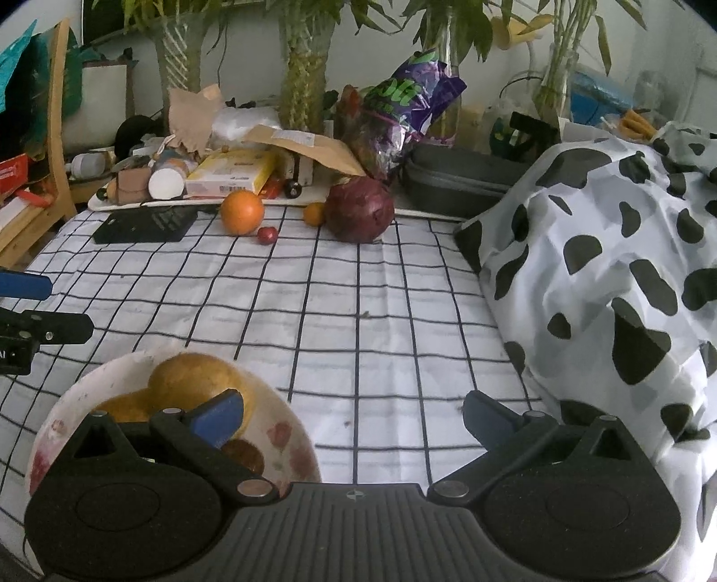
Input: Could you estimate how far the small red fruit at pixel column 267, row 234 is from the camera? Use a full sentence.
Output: The z-distance from the camera to the small red fruit at pixel column 267, row 234 is 0.352m.
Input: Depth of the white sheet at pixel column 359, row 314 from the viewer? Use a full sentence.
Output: From the viewpoint of this photo, the white sheet at pixel column 359, row 314 is 0.293m away.
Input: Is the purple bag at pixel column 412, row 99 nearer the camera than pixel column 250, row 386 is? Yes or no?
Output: no
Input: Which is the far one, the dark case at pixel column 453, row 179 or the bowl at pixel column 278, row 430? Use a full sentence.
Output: When the dark case at pixel column 453, row 179 and the bowl at pixel column 278, row 430 are compared by camera distance, the farther is the dark case.
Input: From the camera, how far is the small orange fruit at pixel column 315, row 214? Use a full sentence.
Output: From the viewpoint of this photo, the small orange fruit at pixel column 315, row 214 is 0.382m away.
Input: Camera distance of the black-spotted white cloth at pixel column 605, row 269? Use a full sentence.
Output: From the look of it, the black-spotted white cloth at pixel column 605, row 269 is 0.262m from the camera.
